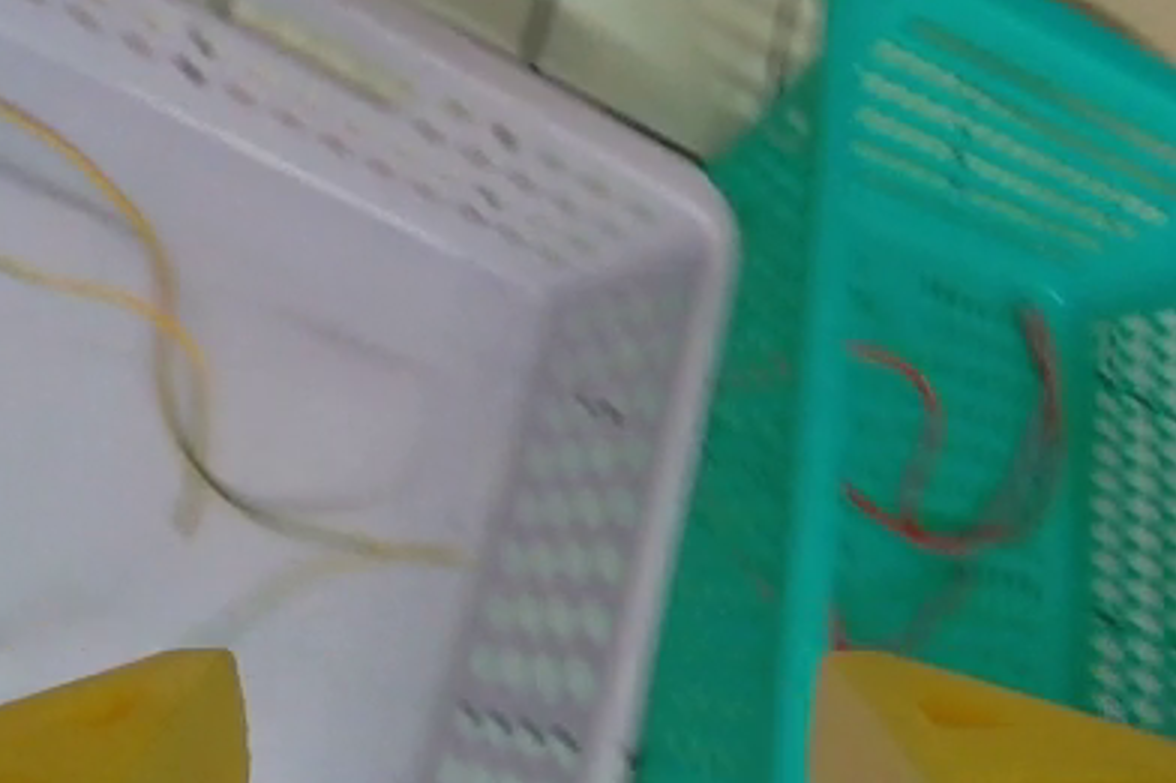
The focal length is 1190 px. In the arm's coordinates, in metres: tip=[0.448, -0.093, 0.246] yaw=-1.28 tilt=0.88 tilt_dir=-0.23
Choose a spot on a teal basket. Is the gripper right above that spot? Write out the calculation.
Teal basket: pixel (979, 163)
Where the gripper would land: (35, 635)
Error right in the picture ≈ 0.299 m
Error up in the picture ≈ 0.161 m
Picture right, in the arm's axes = (cos(yaw), sin(yaw)) = (cos(-1.28), sin(-1.28)) = (0.287, -0.958)
Picture up, in the arm's axes = (-sin(yaw), cos(yaw)) = (0.958, 0.287)
Move = error right × picture right + error up × picture up = 0.299 × (0.287, -0.958) + 0.161 × (0.958, 0.287) = (0.240, -0.240) m
New position = tip + move = (0.448, -0.093) + (0.240, -0.240) = (0.688, -0.333) m
Length of the move = √(0.240² + (-0.240)²) = 0.339 m
Lined up (within 0.02 m)? 0.339 ≥ 0.02, so no
